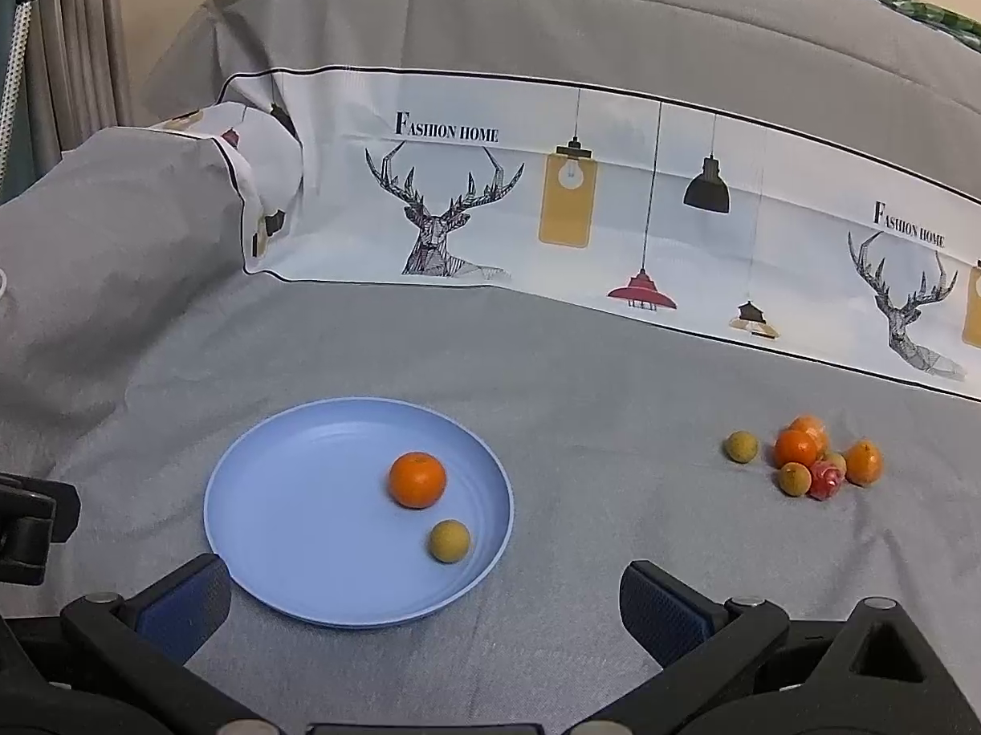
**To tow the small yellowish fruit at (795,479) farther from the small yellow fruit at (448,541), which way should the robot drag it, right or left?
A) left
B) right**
B

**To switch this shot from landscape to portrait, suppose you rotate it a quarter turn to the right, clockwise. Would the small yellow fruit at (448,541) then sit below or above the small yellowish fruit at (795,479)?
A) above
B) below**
A

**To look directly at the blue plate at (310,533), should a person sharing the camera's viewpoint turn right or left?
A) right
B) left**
B

